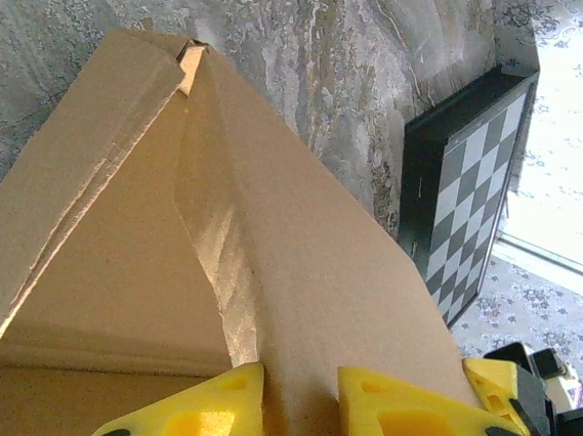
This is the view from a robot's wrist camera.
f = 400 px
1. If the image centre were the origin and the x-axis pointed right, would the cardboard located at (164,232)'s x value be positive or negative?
negative
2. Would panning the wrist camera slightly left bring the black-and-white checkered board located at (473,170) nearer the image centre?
no
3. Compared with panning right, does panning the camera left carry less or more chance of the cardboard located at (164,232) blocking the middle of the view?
more
